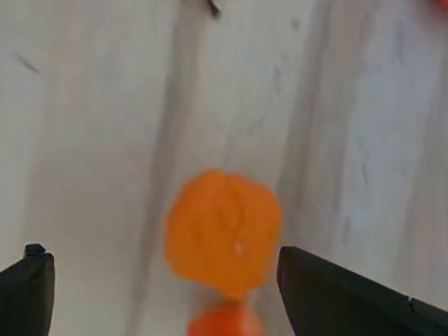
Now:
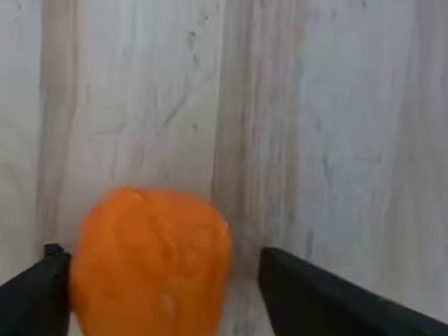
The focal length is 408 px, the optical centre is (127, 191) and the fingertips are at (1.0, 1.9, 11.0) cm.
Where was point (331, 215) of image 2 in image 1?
[366, 206]
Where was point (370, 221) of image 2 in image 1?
[394, 215]
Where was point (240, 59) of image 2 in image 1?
[310, 91]
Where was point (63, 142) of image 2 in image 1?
[175, 139]
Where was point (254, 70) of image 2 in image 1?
[318, 100]
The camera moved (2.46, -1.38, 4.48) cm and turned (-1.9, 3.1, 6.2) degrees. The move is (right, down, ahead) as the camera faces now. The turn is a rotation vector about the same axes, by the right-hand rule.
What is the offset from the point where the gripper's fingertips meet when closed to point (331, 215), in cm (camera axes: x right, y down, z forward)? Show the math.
In image 1: (366, 206)
Lens distortion: small
Corrected for the turn = (366, 206) rotated by (1.9, -3.1, -6.2) degrees = (337, 168)
Parallax in y = 168 − 215 = -47 px
Pixels from centre = 168 − 191 = -23 px
Depth = (focal length × move down − pixels from centre × move ahead) / parallax = (408 × (-1.38) − (-23) × 4.48) / (-47) = (-563.04 − (-103.04)) / (-47) = -460 / (-47) = 9.8 cm
Right of the camera = (x − centre x) × depth / focal length = (331 − 127) × 9.8 / 408 = 4.9 cm
Down from the camera = (y − centre y) × depth / focal length = (215 − 191) × 9.8 / 408 = 0.6 cm
Offset = (right, down, depth) − fingertips = (4.9, 0.6, 9.8) − (1.0, 1.9, 11.0) = (3.9, -1.3, -1.2) cm
Between the fingers? maybe
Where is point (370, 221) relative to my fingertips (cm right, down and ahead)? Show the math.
In image 1: (394, 215)
Lens distortion: small
Corrected for the turn = (394, 215) rotated by (1.9, -3.1, -6.2) degrees = (364, 174)
Parallax in y = 174 − 221 = -47 px
Pixels from centre = 174 − 191 = -17 px
Depth = (focal length × move down − pixels from centre × move ahead) / parallax = (408 × (-1.38) − (-17) × 4.48) / (-47) = (-563.04 − (-76.16)) / (-47) = -486.88 / (-47) = 10.4 cm
Right of the camera = (x − centre x) × depth / focal length = (370 − 127) × 10.4 / 408 = 6.2 cm
Down from the camera = (y − centre y) × depth / focal length = (221 − 191) × 10.4 / 408 = 0.8 cm
Offset = (right, down, depth) − fingertips = (6.2, 0.8, 10.4) − (1.0, 1.9, 11.0) = (5.2, -1.1, -0.6) cm
Between the fingers? no
